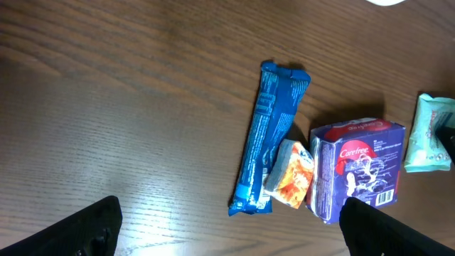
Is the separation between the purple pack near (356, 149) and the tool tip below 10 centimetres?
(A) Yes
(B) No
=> B
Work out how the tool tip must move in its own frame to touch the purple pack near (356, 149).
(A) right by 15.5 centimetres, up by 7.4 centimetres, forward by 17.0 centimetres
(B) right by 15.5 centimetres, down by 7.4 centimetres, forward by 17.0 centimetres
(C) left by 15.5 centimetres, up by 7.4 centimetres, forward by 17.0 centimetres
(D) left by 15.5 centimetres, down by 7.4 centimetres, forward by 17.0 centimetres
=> B
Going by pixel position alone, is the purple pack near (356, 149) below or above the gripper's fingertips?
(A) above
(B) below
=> A
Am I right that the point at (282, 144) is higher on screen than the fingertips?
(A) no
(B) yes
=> B
